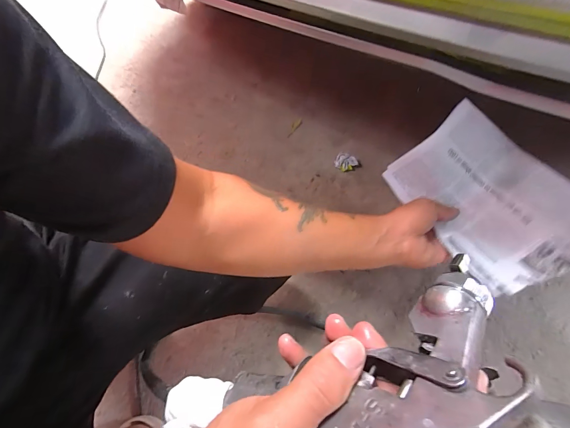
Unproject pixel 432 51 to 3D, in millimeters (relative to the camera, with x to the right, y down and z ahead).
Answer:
(156, -172, 332)

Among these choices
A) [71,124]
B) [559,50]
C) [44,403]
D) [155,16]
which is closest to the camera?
[71,124]

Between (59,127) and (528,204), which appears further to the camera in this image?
(528,204)

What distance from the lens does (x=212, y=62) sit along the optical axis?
1030mm

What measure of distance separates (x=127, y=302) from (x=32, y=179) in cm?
23.5

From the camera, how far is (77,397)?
0.306 meters

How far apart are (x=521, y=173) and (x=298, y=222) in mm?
284

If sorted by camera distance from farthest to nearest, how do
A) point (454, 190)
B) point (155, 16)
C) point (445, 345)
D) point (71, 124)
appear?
point (155, 16), point (454, 190), point (71, 124), point (445, 345)

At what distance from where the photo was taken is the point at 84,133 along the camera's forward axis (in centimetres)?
17.4

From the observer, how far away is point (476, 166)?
0.391 metres

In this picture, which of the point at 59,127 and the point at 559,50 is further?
the point at 559,50

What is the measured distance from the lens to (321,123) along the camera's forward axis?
0.950 meters

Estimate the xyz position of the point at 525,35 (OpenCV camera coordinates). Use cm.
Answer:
(20.6, -15.3, 26.8)

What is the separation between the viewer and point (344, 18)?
0.341 meters

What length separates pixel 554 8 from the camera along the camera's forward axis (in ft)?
0.777

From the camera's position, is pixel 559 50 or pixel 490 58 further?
pixel 490 58

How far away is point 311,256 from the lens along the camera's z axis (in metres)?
0.310

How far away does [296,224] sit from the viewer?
1.000ft

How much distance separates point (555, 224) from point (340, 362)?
1.050 feet

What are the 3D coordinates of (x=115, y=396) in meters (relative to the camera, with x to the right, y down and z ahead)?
(-0.316, 0.341, 0.584)

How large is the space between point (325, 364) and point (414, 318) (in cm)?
5.8

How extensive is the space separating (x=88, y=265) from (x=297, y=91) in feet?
2.508

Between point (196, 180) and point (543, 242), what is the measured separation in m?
0.361
